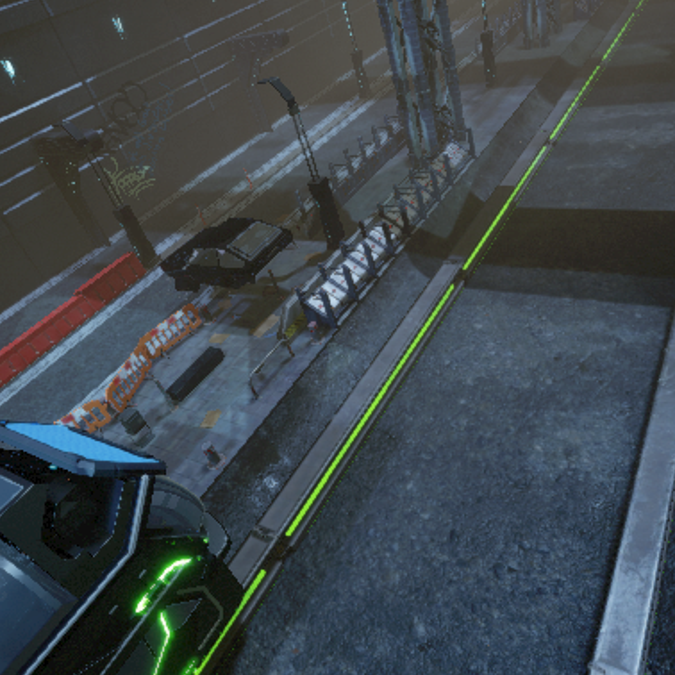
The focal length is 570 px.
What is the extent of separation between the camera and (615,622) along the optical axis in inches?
337

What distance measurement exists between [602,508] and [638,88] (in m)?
23.3

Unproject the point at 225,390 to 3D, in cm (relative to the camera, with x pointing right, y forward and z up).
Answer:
(-289, 1526, -138)

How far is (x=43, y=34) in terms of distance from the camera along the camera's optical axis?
2294 cm

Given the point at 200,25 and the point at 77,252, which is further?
the point at 200,25

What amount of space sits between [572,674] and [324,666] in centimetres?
416

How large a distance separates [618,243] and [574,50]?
19.3m

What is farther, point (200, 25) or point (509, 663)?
point (200, 25)

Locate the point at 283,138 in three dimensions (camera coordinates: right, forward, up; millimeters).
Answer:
(-2850, 30976, 10754)

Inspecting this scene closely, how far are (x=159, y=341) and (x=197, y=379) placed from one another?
89.1 inches

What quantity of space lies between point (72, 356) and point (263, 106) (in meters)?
19.0

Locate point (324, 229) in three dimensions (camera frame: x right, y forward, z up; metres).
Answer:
(-0.39, 19.09, 3.61)

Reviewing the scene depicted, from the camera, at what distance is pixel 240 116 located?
104 feet

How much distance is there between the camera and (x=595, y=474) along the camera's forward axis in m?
11.4

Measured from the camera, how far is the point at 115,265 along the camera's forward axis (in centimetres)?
2129

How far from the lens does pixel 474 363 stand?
49.0ft

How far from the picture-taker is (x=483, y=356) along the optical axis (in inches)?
592

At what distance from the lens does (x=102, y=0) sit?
24.5 metres

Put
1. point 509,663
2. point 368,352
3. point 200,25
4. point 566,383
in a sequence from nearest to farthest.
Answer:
point 509,663, point 566,383, point 368,352, point 200,25

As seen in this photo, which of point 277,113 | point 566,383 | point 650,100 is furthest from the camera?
point 277,113

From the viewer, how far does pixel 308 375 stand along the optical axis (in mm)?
15043

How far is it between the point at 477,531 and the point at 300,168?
19.8 m

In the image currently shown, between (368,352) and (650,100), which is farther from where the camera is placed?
(650,100)
